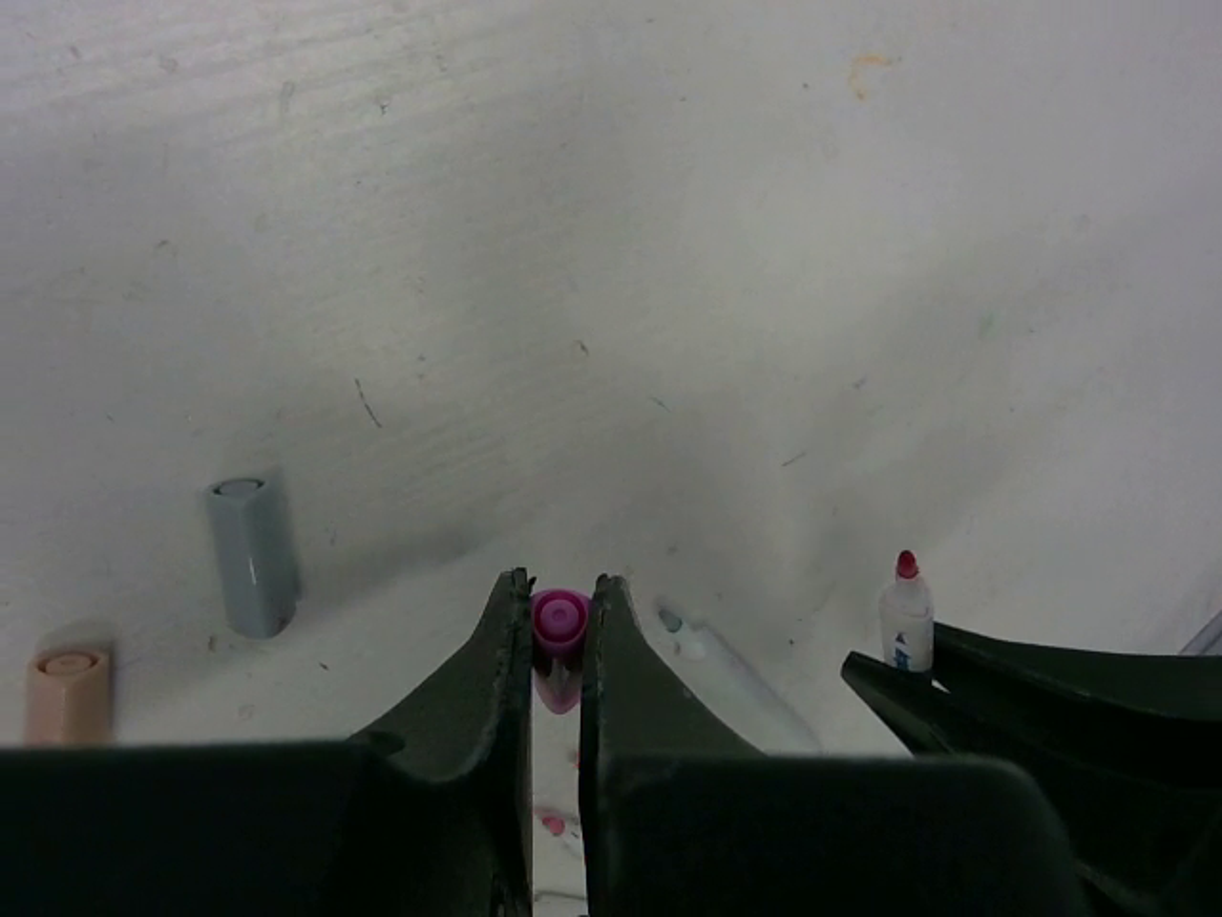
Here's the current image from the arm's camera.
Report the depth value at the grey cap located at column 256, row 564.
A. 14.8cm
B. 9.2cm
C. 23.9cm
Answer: A
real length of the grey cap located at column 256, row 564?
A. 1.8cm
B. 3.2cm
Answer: B
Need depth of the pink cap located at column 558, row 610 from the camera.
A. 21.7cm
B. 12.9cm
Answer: B
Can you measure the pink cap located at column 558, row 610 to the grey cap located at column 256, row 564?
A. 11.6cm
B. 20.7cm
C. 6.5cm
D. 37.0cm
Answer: C
